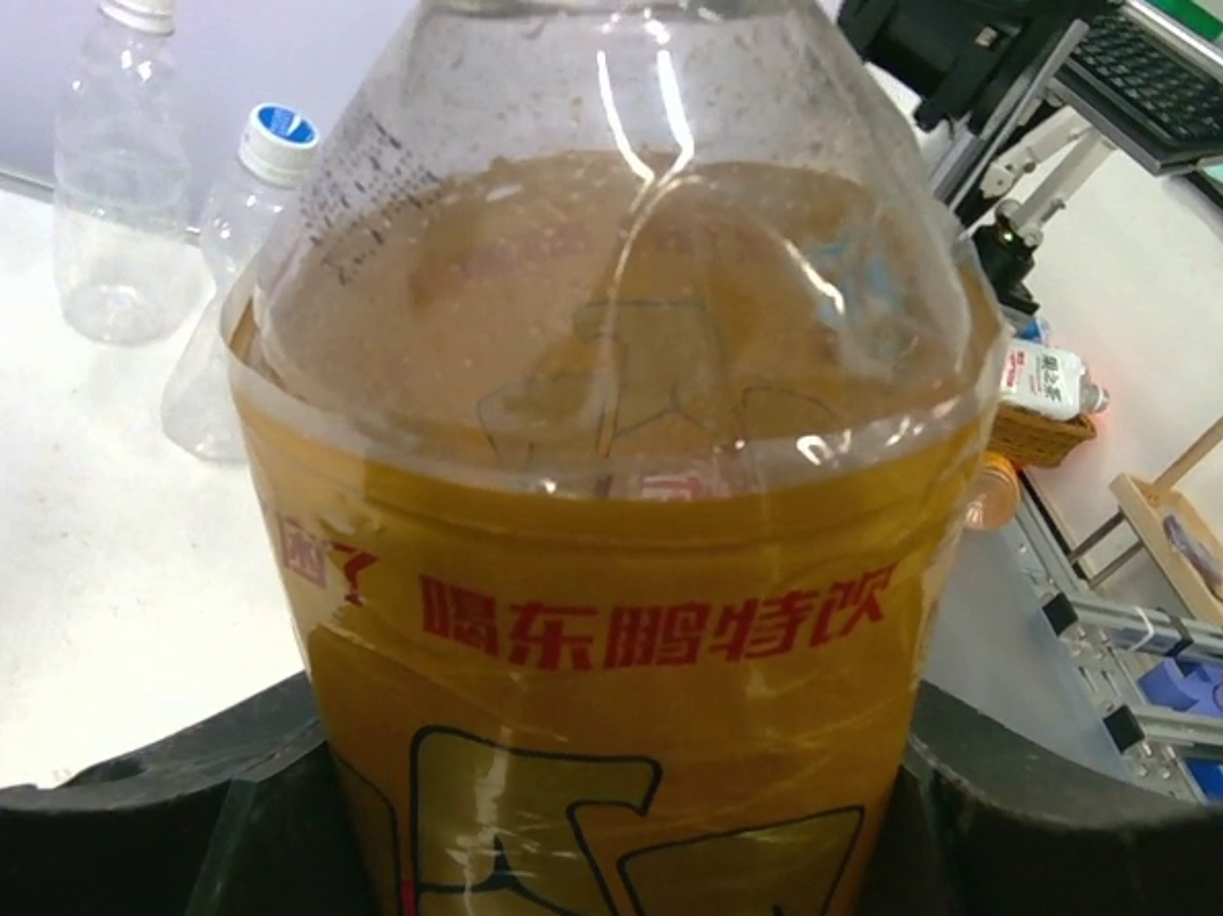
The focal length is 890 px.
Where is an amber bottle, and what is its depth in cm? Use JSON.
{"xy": [618, 513], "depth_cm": 5.5}
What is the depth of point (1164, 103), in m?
0.71
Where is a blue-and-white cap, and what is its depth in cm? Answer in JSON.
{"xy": [281, 141], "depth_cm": 39.0}
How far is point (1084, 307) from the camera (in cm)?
261.8
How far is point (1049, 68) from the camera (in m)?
0.41
